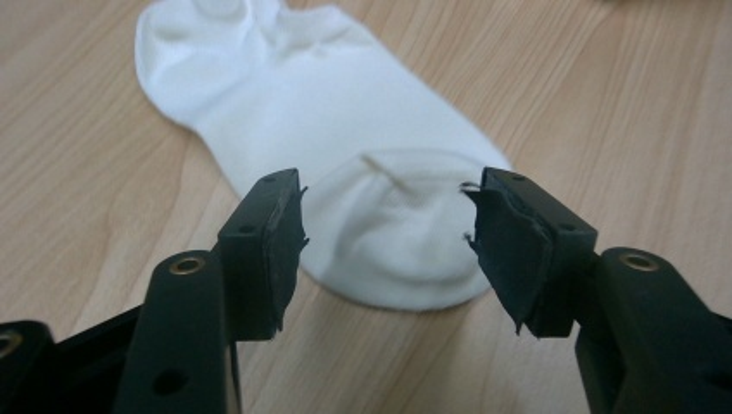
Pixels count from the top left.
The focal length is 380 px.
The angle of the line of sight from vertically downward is 26°.
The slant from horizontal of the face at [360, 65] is 3°.
